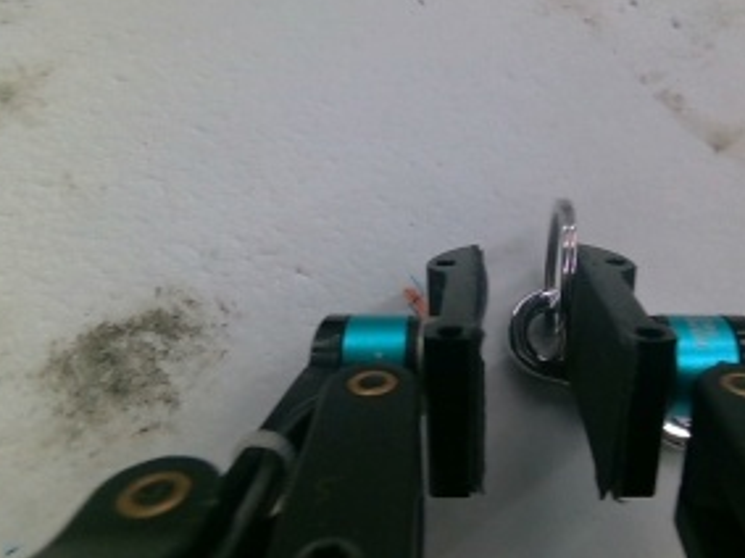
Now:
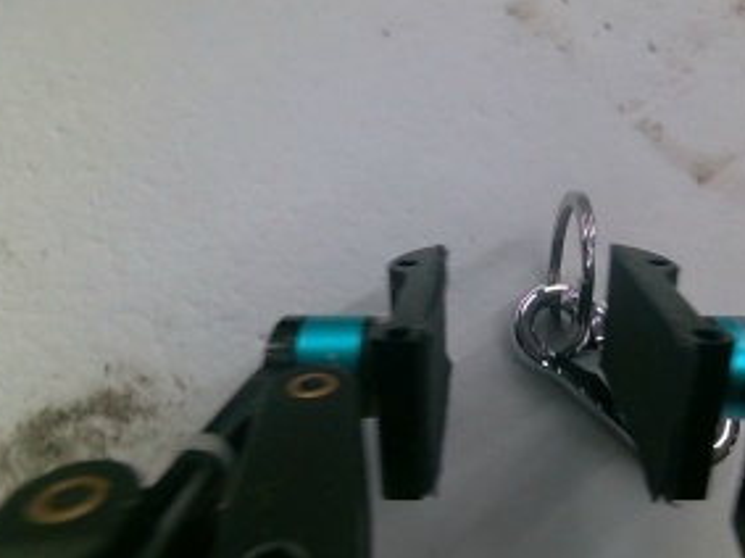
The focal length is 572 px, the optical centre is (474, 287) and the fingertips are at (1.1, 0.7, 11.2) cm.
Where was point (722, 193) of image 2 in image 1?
[738, 161]
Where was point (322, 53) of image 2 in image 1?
[361, 18]
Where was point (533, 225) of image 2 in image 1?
[555, 182]
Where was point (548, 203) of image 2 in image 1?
[570, 164]
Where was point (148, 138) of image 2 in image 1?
[198, 88]
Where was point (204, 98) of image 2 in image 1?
[250, 55]
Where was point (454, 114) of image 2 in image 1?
[483, 78]
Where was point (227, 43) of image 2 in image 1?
[273, 6]
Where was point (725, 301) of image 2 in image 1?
[736, 262]
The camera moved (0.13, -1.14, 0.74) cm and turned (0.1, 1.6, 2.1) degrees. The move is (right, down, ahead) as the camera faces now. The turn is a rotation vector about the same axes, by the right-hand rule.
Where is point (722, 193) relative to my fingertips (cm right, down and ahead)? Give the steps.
In image 1: (738, 161)
Lens distortion: small
With the camera's turn undone = (738, 161) rotated by (-0.1, -1.6, -2.1) degrees = (714, 154)
Disparity in y = 154 - 193 = -39 px
Pixels from centre = 154 - 287 = -133 px
Depth = (focal length * move down - pixels from centre * move ahead) / disparity = (572 * (-1.14) - (-133) * 0.74) / (-39) = (-652.08 - (-98.42)) / (-39) = -553.66 / (-39) = 14.2 cm
Right of the camera = (x - centre x) * depth / focal length = (722 - 474) * 14.2 / 572 = 6.2 cm
Down from the camera = (y - centre y) * depth / focal length = (193 - 287) * 14.2 / 572 = -2.3 cm
From the fingertips = (right, down, depth) - fingertips = (6.2, -2.3, 14.2) - (1.1, 0.7, 11.2) = (5.1, -3.0, 3.0) cm
Between the fingers? no
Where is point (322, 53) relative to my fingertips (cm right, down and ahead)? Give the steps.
In image 1: (361, 18)
Lens distortion: small
With the camera's turn undone = (361, 18) rotated by (-0.1, -1.6, -2.1) degrees = (335, 22)
Disparity in y = 22 - 53 = -31 px
Pixels from centre = 22 - 287 = -265 px
Depth = (focal length * move down - pixels from centre * move ahead) / disparity = (572 * (-1.14) - (-265) * 0.74) / (-31) = (-652.08 - (-196.1)) / (-31) = -455.98 / (-31) = 14.7 cm
Right of the camera = (x - centre x) * depth / focal length = (322 - 474) * 14.7 / 572 = -3.9 cm
Down from the camera = (y - centre y) * depth / focal length = (53 - 287) * 14.7 / 572 = -6.0 cm
From the fingertips = (right, down, depth) - fingertips = (-3.9, -6.0, 14.7) - (1.1, 0.7, 11.2) = (-5.0, -6.7, 3.5) cm
Between the fingers? no
